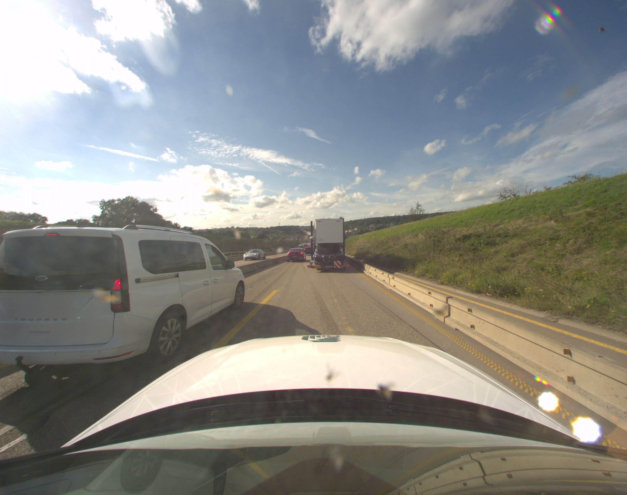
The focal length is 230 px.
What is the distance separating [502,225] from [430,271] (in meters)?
12.9

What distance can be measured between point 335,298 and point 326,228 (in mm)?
8100

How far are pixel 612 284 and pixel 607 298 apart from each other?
38.5 inches

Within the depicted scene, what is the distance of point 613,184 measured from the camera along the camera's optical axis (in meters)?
13.9

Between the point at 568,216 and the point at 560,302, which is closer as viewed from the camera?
the point at 560,302

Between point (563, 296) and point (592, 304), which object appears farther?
point (563, 296)

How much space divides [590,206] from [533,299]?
10.8 metres

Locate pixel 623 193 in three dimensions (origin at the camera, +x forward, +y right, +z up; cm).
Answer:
(1169, 1522, 258)

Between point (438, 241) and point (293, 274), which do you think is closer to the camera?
point (293, 274)

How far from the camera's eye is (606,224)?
8919 millimetres

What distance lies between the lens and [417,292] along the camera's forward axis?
605 centimetres

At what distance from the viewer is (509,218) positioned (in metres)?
19.0

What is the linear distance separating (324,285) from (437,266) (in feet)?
16.6

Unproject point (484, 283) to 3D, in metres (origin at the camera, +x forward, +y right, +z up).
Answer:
(6.73, 4.78, -1.07)

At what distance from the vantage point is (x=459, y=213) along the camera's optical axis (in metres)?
30.8

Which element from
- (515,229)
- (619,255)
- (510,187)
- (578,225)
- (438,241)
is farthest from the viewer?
(510,187)

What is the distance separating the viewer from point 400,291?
7233 mm

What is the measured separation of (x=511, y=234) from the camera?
14.8 metres

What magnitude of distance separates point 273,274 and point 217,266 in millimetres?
8798

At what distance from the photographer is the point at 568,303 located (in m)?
4.88

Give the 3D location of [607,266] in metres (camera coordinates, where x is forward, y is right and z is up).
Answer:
(7.13, 8.80, -0.60)

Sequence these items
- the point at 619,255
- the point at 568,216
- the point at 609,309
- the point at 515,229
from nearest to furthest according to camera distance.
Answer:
1. the point at 609,309
2. the point at 619,255
3. the point at 568,216
4. the point at 515,229

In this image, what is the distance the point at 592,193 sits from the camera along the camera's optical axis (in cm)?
1432
